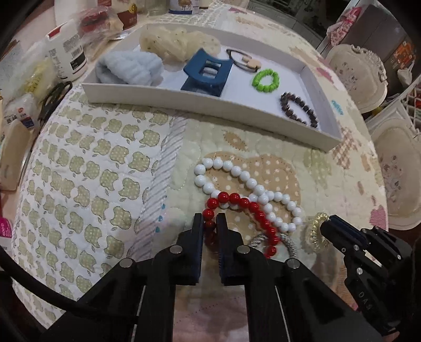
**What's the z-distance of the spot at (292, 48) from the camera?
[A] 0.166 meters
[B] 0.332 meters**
[B]

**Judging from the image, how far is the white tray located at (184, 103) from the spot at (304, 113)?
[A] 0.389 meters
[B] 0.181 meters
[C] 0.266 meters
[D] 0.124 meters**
[B]

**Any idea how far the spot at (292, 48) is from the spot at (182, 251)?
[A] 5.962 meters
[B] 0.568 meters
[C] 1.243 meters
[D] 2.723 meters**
[B]

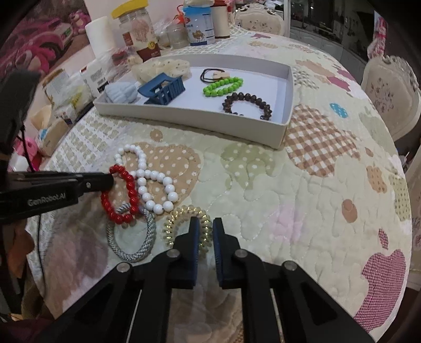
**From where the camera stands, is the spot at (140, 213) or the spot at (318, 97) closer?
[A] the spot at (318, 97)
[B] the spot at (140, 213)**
[B]

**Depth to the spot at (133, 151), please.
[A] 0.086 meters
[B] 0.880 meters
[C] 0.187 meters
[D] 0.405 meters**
[C]

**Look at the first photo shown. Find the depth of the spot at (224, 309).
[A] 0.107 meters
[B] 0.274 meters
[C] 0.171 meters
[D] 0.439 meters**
[A]

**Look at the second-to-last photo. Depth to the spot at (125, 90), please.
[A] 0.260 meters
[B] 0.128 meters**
[B]

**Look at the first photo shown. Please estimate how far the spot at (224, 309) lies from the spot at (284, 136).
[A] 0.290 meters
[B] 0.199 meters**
[B]

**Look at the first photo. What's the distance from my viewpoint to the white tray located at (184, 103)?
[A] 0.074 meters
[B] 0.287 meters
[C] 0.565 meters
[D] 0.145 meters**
[D]

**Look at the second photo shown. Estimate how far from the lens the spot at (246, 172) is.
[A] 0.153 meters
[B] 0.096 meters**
[A]

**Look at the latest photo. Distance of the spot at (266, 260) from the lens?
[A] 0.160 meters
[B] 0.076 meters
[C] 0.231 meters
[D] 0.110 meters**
[D]

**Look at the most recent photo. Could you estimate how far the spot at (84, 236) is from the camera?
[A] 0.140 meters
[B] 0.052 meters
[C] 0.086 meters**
[A]

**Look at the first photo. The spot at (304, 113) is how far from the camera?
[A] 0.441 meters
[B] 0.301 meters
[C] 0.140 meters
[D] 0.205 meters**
[D]

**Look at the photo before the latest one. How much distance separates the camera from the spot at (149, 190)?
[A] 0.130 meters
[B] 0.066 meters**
[A]

